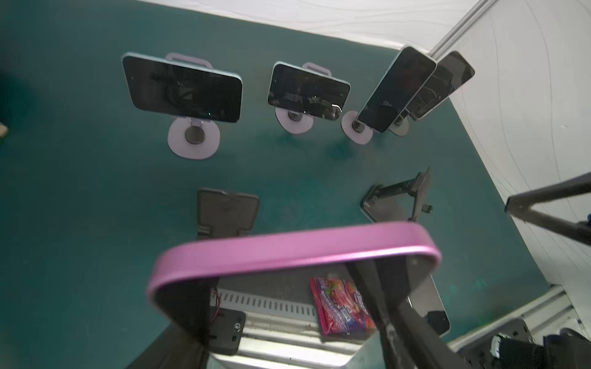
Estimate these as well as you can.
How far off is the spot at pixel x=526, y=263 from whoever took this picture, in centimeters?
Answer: About 50.9 centimeters.
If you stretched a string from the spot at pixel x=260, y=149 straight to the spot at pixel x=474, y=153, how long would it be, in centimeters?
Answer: About 63.4 centimeters.
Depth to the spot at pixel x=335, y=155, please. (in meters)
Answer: About 0.452 meters.
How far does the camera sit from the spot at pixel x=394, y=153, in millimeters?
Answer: About 509 millimeters.
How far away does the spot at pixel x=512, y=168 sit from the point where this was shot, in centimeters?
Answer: About 59.4 centimeters.
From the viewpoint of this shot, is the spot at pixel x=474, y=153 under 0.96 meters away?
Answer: Yes.
